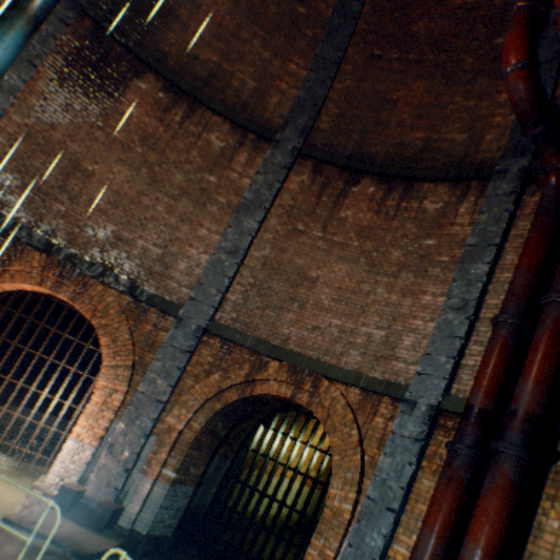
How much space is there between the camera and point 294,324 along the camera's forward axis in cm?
998

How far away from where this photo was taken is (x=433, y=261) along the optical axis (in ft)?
30.0

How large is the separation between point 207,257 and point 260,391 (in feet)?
11.3

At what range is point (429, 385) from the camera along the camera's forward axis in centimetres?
739

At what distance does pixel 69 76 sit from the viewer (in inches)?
437

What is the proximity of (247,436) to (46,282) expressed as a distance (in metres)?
6.03

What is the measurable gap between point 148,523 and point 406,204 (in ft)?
28.6

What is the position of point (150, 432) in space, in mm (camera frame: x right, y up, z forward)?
(-2689, -3223, 9451)

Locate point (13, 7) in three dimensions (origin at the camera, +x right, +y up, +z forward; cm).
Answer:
(-503, 508, 1021)

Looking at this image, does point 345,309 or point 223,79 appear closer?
point 345,309

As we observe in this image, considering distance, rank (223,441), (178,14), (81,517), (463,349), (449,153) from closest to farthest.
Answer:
1. (463,349)
2. (81,517)
3. (449,153)
4. (223,441)
5. (178,14)

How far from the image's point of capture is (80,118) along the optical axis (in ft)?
36.5

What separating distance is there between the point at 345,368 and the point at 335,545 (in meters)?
3.29

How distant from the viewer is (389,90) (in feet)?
39.0

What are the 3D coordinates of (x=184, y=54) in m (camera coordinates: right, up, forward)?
(-2.22, 5.29, 12.25)

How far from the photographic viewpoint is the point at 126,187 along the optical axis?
36.8 feet

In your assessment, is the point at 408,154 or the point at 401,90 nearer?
the point at 408,154

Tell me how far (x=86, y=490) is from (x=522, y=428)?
8229mm

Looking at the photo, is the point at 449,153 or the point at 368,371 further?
the point at 449,153

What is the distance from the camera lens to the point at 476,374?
6.41 meters

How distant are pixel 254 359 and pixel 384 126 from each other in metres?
6.56

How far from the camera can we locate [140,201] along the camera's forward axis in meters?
11.2

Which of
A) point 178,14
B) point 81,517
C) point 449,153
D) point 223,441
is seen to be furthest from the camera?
point 178,14
